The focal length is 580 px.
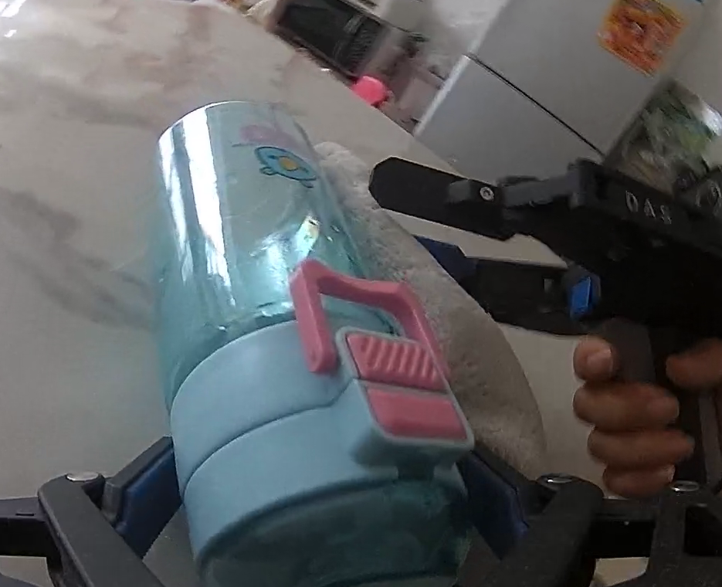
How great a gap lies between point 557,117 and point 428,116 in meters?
0.46

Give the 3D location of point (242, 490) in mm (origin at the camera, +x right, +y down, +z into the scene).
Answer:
(-20, 33, 90)

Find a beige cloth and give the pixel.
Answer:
(442, 336)

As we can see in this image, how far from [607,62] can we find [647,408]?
1.85 meters

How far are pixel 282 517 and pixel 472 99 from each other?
1.97 m

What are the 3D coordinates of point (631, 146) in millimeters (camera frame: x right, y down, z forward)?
(1046, -569, 1993)

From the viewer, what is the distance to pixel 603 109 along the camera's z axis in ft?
5.75

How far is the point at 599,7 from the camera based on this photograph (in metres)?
1.63

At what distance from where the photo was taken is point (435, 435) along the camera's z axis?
0.10 metres

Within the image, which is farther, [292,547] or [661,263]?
[661,263]

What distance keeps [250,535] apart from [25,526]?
0.04 metres

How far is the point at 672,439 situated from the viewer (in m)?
0.20

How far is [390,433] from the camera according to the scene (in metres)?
0.09

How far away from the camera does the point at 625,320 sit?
204mm

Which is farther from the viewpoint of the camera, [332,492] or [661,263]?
[661,263]

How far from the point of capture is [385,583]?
0.325 feet

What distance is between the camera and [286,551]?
9.1cm

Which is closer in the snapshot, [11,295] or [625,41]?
[11,295]
